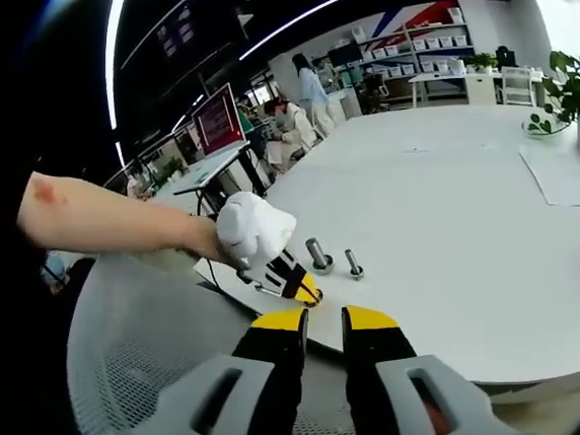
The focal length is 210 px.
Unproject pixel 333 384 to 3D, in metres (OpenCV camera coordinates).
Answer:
(0.045, 0.209, 0.202)

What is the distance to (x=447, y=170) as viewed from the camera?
0.40m

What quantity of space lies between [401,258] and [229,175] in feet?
7.61

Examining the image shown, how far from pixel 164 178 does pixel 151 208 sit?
3564mm

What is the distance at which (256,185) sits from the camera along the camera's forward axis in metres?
1.04

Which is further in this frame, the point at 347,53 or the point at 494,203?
the point at 347,53

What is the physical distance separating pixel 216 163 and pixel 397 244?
2.166 feet

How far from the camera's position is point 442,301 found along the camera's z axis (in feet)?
0.69

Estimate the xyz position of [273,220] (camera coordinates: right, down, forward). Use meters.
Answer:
(-0.017, 0.003, 0.214)

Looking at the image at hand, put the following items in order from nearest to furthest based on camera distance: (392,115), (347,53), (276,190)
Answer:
(276,190) → (392,115) → (347,53)

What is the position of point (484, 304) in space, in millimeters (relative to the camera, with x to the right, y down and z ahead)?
(239, 115, 169)

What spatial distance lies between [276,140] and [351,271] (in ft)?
7.80

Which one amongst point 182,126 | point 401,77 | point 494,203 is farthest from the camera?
point 182,126

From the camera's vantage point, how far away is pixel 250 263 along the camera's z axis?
0.22 m

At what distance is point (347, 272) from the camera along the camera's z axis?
33.5 cm

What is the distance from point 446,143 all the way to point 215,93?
867 mm

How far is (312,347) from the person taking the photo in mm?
264

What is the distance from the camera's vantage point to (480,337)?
0.472 ft

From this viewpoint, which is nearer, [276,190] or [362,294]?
[362,294]

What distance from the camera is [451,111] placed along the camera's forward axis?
2.309ft

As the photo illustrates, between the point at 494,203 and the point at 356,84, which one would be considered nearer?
the point at 494,203

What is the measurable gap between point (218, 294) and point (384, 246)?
1.172 ft

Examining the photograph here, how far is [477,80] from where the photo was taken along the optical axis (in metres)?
1.44
